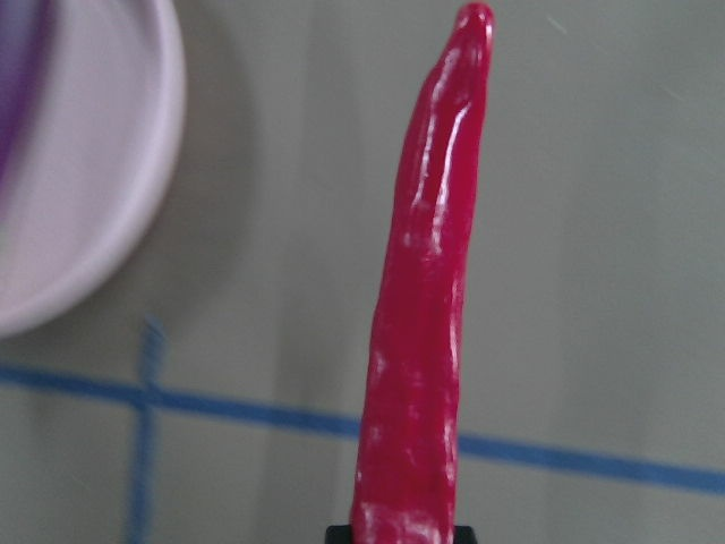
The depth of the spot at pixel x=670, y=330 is 23.8 centimeters.
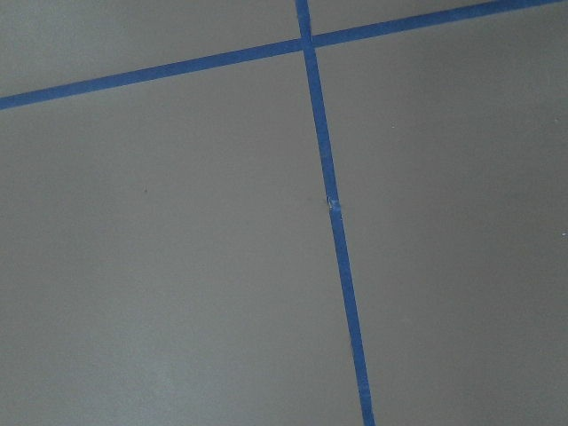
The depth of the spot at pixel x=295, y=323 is 37.6 centimeters.
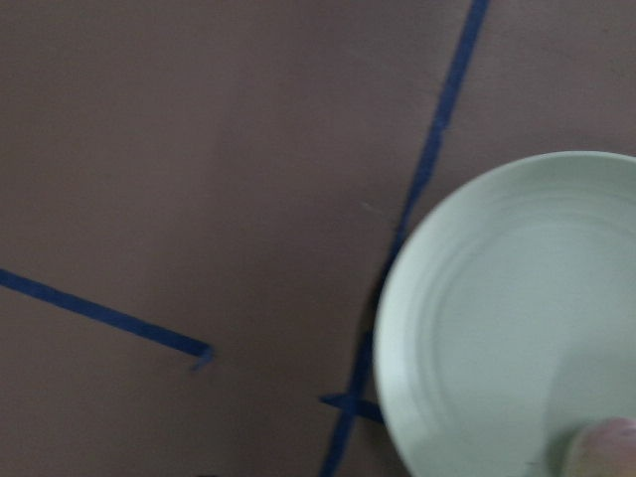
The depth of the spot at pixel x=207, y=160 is 27.8 centimeters.
